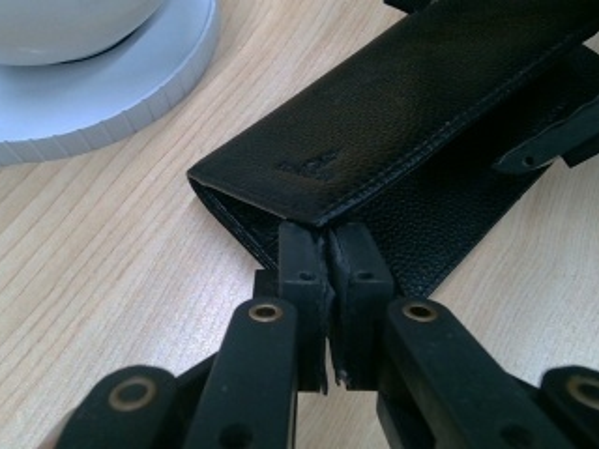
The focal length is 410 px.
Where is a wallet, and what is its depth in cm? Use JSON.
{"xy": [375, 152], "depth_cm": 10.3}
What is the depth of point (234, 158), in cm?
13.2
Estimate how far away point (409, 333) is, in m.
0.07
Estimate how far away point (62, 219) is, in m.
0.17
